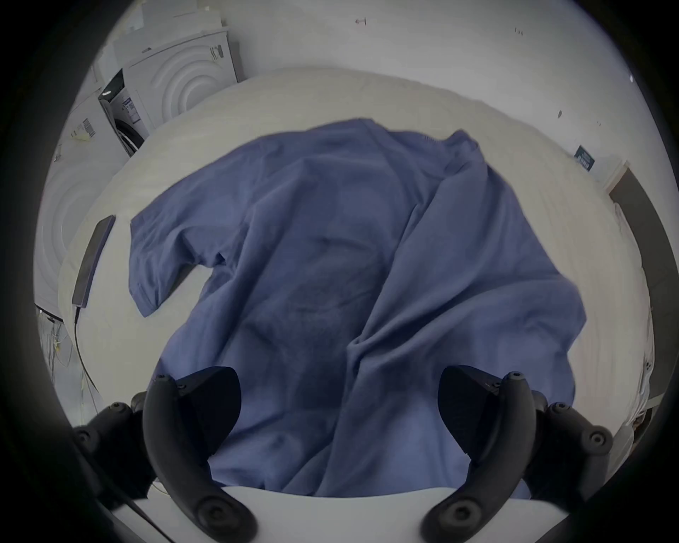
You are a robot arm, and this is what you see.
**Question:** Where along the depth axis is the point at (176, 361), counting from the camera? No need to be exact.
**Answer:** About 12 cm

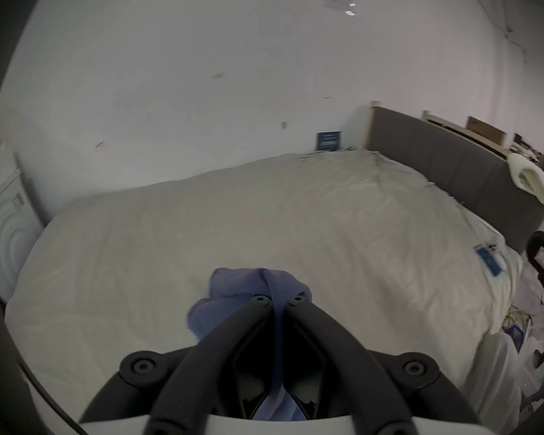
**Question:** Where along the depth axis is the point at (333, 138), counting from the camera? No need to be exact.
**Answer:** About 114 cm

